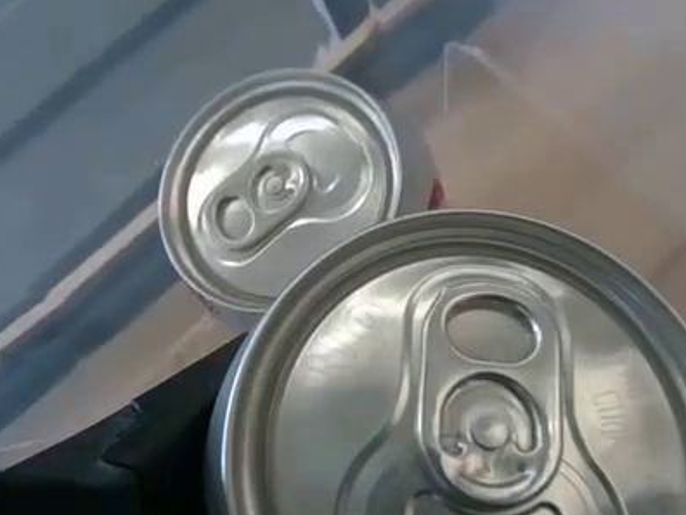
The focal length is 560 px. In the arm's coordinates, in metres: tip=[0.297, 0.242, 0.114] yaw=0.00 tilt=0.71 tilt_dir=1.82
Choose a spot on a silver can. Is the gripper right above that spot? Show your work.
Silver can: pixel (475, 397)
Going straight down, the gripper lands at: (436, 358)
Error right in the image ≈ 0.009 m
Error up in the image ≈ -0.011 m
Image right, in the arm's axes = (cos(yaw), sin(yaw)) = (cos(0.00), sin(0.00)) = (1.000, 0.000)
Image up, in the arm's axes = (-sin(yaw), cos(yaw)) = (0.000, 1.000)
Move = error right × image right + error up × image up = 0.009 × (1.000, 0.000) + (-0.011) × (0.000, 1.000) = (0.009, -0.011) m
Target = tip + move = (0.297, 0.242) + (0.009, -0.011) = (0.306, 0.231) m
Length of the move = √(0.009² + (-0.011)²) = 0.014 m
Lined up (within 0.02 m)? 0.014 < 0.02, so yes
